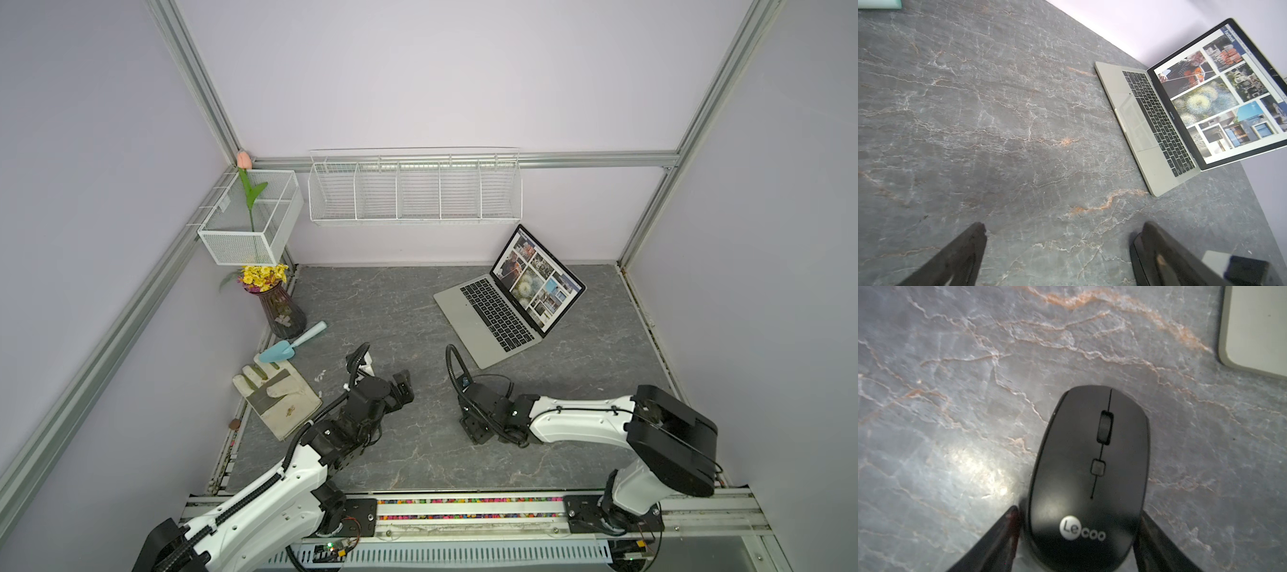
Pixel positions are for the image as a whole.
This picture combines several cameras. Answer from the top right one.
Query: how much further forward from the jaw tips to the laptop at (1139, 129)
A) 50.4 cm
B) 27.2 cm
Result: B
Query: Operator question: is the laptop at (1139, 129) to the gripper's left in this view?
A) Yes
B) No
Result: B
